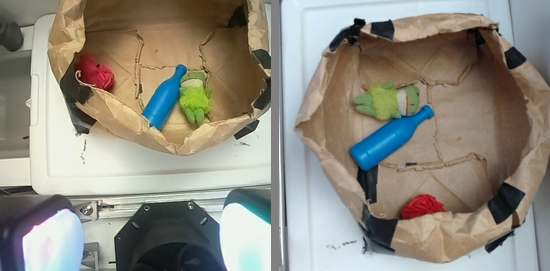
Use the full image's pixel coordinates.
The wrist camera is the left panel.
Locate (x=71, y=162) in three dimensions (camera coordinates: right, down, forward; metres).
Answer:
(-0.097, 0.040, 0.297)

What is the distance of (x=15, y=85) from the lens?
327 mm

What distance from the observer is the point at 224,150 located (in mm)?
282

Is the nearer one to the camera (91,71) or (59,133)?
(91,71)

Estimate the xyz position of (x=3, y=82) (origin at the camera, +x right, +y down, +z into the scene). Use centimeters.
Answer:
(-22.6, -9.2, 33.1)

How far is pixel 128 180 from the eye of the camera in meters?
0.287

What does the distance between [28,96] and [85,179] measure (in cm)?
16.8

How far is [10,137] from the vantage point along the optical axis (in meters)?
0.317

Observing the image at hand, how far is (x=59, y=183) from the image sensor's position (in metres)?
0.295

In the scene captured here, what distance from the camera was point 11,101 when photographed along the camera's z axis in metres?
0.325

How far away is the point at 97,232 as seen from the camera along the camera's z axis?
283mm

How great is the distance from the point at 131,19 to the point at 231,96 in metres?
0.197

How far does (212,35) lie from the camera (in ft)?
0.980

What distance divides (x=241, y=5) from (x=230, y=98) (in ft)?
0.421

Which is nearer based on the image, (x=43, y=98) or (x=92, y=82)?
(x=92, y=82)

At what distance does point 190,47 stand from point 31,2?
0.274 m

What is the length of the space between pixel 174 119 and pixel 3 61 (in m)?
0.311

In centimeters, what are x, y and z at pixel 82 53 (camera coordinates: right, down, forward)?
(-8.6, -13.2, 31.5)

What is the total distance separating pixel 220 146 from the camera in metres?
0.283

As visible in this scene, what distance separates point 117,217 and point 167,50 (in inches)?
10.56
